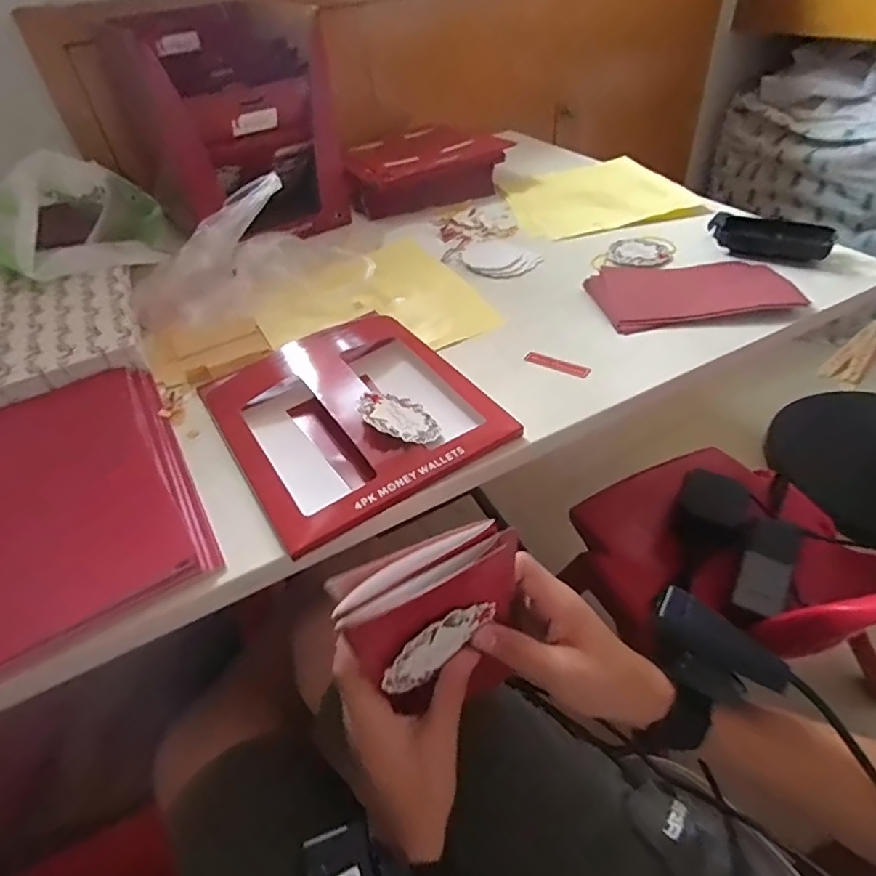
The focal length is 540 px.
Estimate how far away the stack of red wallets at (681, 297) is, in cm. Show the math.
Opposite edges: (594, 301), (800, 291)
Physical size ≈ 21.2 cm
Size in the image = √((800 − 594)² + (301 − 291)²) = 206 px
Depth = focal length × physical size ÷ size in the image = 540 × 21.2 ÷ 206 = 55.6 cm
